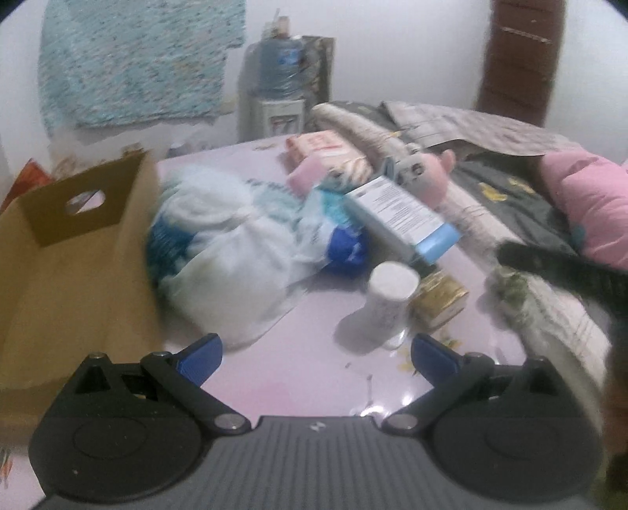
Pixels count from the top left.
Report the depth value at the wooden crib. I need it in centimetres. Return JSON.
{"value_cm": null}
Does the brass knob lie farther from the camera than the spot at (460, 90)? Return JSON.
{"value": null}
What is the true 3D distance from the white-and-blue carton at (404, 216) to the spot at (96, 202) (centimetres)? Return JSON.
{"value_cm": 49.1}
